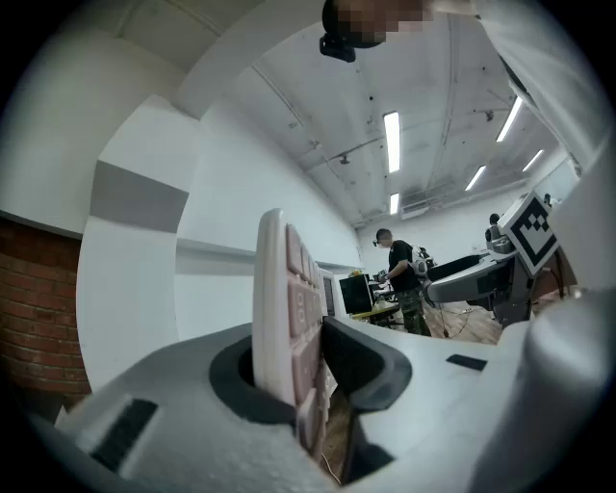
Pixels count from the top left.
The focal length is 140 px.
- I'd like the distance from the camera to the calculator at [285, 308]. Use meters. Reply in plain English.
- The camera sees the calculator at [285, 308] at a depth of 0.06 meters.
- What's the distance to pixel [260, 133] from the camera position, in meters? Reply in plain English.
- The estimated depth of pixel [260, 133] from the camera is 1.47 meters.
- What's the z-distance of pixel [306, 177] from the camera, in meters? Reply in plain English.
- In camera coordinates, pixel [306, 177] has a depth of 2.42 meters.
